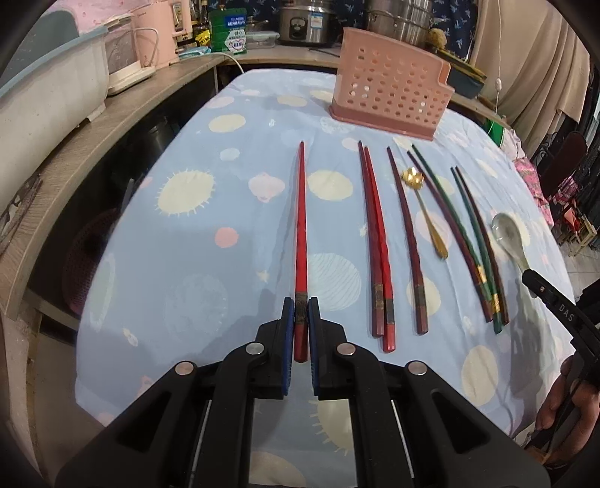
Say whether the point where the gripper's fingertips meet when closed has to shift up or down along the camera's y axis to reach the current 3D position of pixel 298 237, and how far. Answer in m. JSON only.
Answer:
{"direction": "up", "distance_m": 0.040}

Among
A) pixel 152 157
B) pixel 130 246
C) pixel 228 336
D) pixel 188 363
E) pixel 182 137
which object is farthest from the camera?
pixel 152 157

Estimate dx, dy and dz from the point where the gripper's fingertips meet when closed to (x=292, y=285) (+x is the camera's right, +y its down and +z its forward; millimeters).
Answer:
(-5, -5, 33)

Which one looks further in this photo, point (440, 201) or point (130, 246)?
point (440, 201)

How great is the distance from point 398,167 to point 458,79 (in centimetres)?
74.6

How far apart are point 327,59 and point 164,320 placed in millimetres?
760

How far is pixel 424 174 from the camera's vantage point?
0.830 ft

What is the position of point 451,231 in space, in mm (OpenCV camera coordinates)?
(160, -13, 208)

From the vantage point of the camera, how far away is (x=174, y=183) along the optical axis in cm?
21.1

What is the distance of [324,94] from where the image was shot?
1.194 feet

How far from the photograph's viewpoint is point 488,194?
25.8cm

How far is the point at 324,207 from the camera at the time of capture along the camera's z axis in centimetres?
20.7

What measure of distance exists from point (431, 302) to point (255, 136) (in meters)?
0.266

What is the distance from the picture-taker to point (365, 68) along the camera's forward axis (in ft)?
0.764

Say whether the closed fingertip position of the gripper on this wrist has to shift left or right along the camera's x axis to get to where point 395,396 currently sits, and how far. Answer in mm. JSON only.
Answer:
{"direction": "right", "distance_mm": 34}

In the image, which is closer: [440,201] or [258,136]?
[440,201]

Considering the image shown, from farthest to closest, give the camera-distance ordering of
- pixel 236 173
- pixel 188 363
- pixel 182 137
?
1. pixel 182 137
2. pixel 236 173
3. pixel 188 363

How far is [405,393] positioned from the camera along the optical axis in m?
0.059

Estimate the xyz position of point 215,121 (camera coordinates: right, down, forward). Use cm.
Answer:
(-12.2, -17.5, 28.2)

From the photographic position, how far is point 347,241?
0.619 feet

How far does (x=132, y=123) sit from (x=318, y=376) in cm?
38.0

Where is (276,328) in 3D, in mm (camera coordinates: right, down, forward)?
(-10, 37, 95)

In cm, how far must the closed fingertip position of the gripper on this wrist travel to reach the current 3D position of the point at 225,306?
5.6

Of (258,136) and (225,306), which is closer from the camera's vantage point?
(225,306)

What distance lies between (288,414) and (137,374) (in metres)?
0.108

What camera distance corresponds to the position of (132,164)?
1.509 feet

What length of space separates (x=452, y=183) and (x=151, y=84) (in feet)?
1.933
